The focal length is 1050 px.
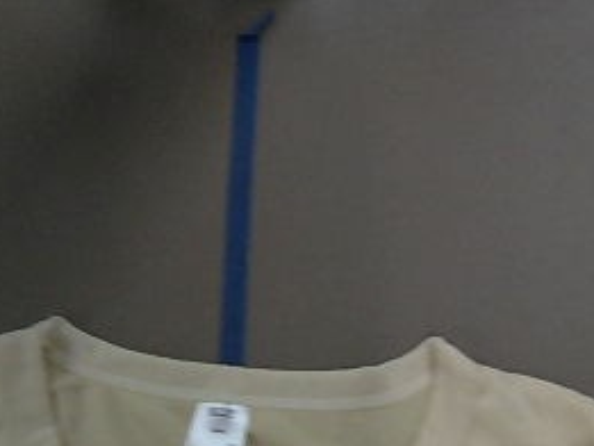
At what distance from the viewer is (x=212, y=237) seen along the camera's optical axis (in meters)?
0.442

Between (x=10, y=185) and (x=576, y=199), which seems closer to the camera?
(x=576, y=199)

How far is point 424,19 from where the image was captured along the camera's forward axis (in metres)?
0.472

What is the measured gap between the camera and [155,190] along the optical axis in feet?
1.490

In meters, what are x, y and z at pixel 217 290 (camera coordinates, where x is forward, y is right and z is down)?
(0.432, -0.032, 0.027)

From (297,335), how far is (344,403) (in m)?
0.034

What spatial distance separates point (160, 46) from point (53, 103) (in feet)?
0.169

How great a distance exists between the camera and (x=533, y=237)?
42.3 cm

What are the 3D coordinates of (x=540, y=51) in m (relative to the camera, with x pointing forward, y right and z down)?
(0.458, 0.106, -0.075)

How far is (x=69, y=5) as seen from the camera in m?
0.497

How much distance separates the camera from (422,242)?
1.406 feet

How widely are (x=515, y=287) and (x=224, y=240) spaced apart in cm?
12.0

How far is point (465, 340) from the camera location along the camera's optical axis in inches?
16.12

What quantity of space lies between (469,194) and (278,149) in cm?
8.3

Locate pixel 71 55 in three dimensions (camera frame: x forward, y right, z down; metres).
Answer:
(0.487, -0.096, -0.072)

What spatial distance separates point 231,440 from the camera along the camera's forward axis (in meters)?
0.404

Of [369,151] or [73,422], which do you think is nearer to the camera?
[73,422]

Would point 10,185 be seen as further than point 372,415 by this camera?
Yes

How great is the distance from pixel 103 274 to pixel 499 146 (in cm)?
17.1

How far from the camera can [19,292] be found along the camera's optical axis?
0.444 meters

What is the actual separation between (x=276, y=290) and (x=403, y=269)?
0.052 metres
